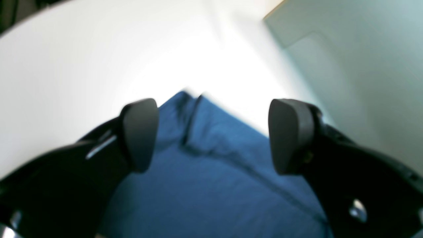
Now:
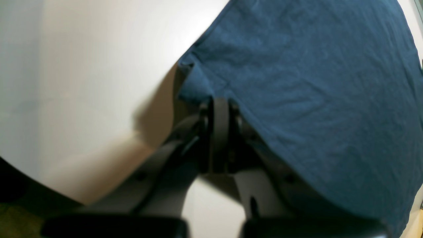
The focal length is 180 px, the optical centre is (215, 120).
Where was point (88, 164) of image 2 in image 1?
out of view
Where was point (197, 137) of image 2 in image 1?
on the gripper
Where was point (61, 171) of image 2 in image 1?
out of view
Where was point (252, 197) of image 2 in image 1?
on the gripper
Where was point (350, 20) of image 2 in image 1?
[227, 172]
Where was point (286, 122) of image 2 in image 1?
out of view
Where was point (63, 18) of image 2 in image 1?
out of view
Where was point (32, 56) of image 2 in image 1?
out of view
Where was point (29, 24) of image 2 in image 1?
out of view
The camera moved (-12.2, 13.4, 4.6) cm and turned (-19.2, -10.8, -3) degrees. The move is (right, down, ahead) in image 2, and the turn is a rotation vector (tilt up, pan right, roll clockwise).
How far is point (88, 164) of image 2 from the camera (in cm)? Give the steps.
Match in image 1: out of view, so can't triangulate
Depth by eye ≈ 14.0 cm
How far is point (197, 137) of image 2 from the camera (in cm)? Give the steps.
Match in image 1: it moves with the camera, so can't triangulate
Depth by eye ≈ 9.0 cm
